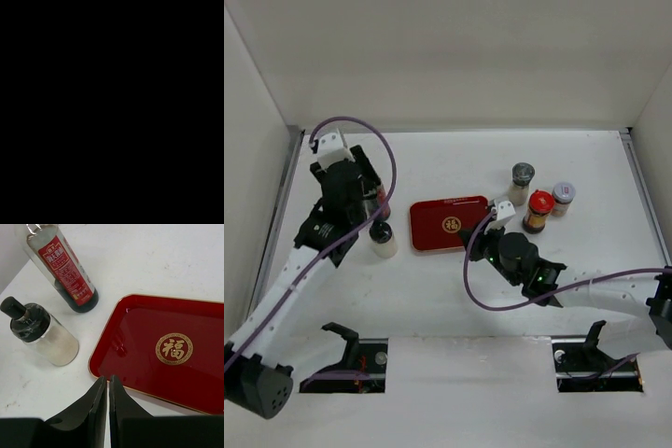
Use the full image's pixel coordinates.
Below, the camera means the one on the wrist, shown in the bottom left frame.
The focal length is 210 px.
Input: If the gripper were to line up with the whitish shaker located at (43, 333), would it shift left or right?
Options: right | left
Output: left
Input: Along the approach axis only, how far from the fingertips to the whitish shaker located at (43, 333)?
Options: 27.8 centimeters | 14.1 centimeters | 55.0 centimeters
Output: 14.1 centimeters
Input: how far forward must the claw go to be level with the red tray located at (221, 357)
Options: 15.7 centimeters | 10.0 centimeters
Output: 10.0 centimeters
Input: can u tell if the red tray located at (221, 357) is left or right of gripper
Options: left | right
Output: right
